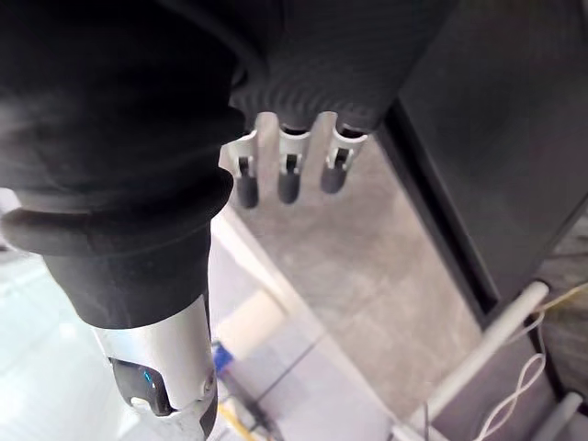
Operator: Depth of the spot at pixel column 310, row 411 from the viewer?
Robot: 84.1 cm
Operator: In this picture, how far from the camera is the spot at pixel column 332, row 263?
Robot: 27.6 cm
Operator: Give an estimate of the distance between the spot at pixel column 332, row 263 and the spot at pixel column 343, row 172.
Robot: 13.1 cm
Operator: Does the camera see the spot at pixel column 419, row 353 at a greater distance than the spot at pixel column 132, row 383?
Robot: yes
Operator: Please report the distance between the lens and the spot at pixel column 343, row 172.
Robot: 16.4 cm
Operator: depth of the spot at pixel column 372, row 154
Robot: 27.8 cm
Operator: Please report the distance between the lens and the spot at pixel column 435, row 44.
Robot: 28.9 cm
